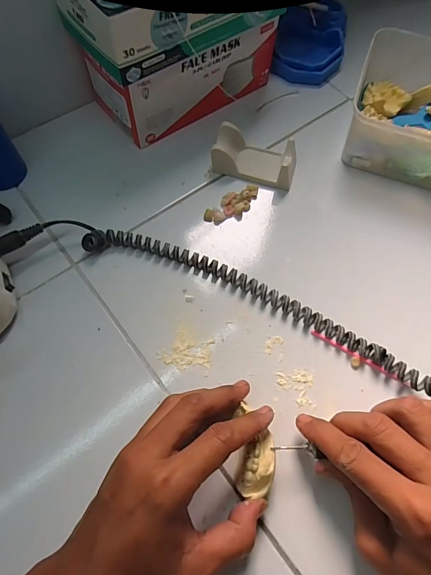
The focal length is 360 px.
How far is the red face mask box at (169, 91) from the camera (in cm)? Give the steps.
Endpoints: (83, 56), (279, 21)
Physical size ≈ 22.7 cm
Size in pixels = √((279 - 83)² + (56 - 21)²) = 199 px
Distance = focal length × physical size / size in pixels = 360 × 22.7 / 199 = 41.1 cm
